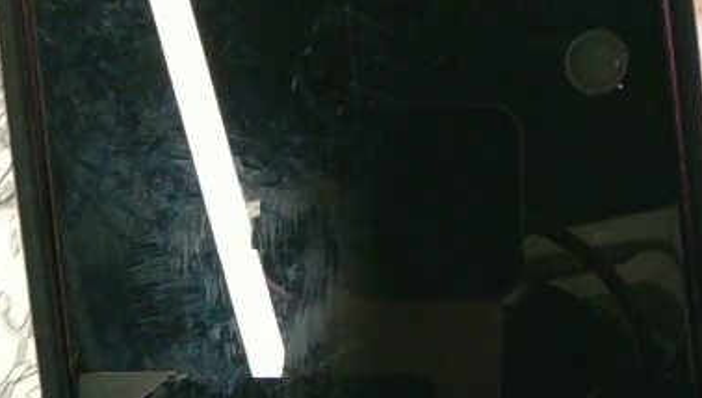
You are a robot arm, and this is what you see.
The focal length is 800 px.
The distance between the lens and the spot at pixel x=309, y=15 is 9cm.
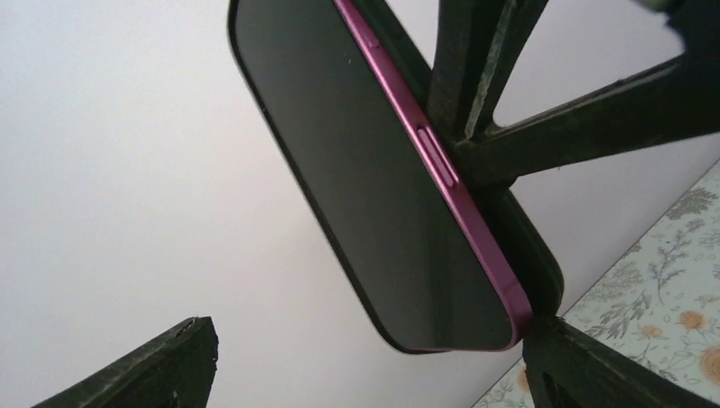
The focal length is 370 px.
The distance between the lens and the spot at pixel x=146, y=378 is 6cm.
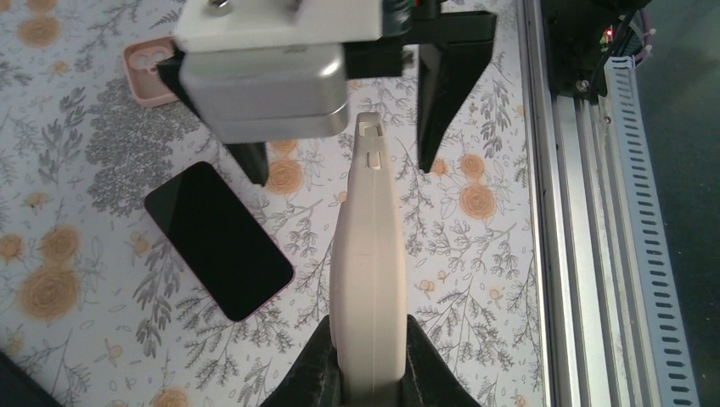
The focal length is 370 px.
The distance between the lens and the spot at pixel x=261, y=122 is 10cm.
